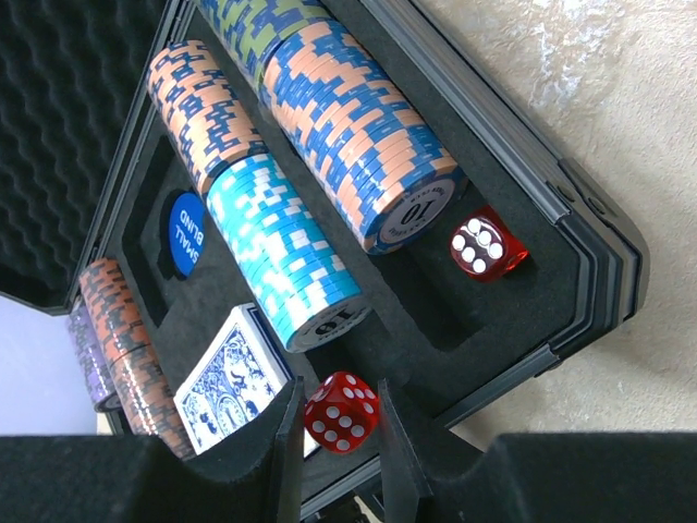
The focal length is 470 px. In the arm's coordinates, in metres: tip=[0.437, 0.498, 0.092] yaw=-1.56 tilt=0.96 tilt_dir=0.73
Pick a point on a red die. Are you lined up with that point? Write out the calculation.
Red die: at (343, 405)
Where the gripper would land if it went straight down: (342, 383)
Gap right in the picture ~ 0.003 m
Gap up in the picture ~ -0.005 m
Picture right, in the arm's axes = (cos(yaw), sin(yaw)) = (cos(-1.56), sin(-1.56)) = (0.011, -1.000)
Picture up, in the arm's axes = (-sin(yaw), cos(yaw)) = (1.000, 0.011)
Move = gap right * picture right + gap up * picture up = 0.003 * (0.011, -1.000) + (-0.005) * (1.000, 0.011) = (-0.005, -0.003) m
New position = tip + move = (0.437, 0.498) + (-0.005, -0.003) = (0.432, 0.495) m
Length of the move = sqrt((-0.005)**2 + (-0.003)**2) = 0.006 m
Lined up (within 0.02 m)? 0.006 < 0.02, so yes
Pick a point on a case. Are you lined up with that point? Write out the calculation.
Case: at (35, 193)
Where the gripper would land if it went straight down: (342, 383)
Gap right in the picture ~ -0.275 m
Gap up in the picture ~ 0.075 m
Picture right, in the arm's axes = (cos(yaw), sin(yaw)) = (cos(-1.56), sin(-1.56)) = (0.011, -1.000)
Picture up, in the arm's axes = (-sin(yaw), cos(yaw)) = (1.000, 0.011)
Move = gap right * picture right + gap up * picture up = -0.275 * (0.011, -1.000) + 0.075 * (1.000, 0.011) = (0.072, 0.276) m
New position = tip + move = (0.437, 0.498) + (0.072, 0.276) = (0.509, 0.774) m
Length of the move = sqrt(0.072**2 + 0.276**2) = 0.285 m
Lined up (within 0.02 m)? 0.285 >= 0.02, so no
